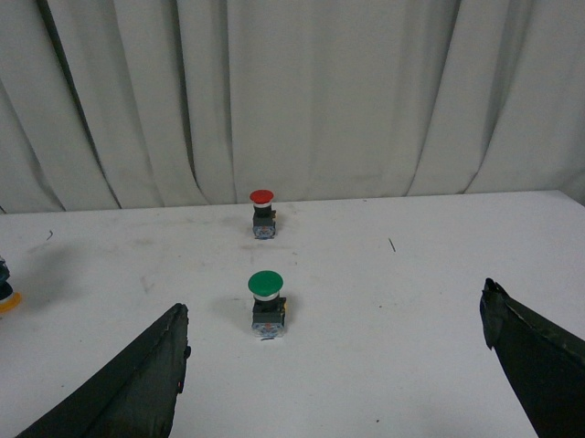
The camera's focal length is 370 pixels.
- Scanning this photo from top to bottom, which do you reach first, the green button at [265, 283] or the red-capped button at [260, 196]?
A: the red-capped button
B: the green button
- A
- Under the convention that brightness falls off with distance from the lens in a depth image, which object shows up more dimly, the red-capped button at [260, 196] or the green button at [265, 283]?
A: the green button
B: the red-capped button
- B
- Cutting a taut straight cable from the camera to each object, which object, the green button at [265, 283] or the red-capped button at [260, 196], gets the longer cable?
A: the green button
B: the red-capped button
- B
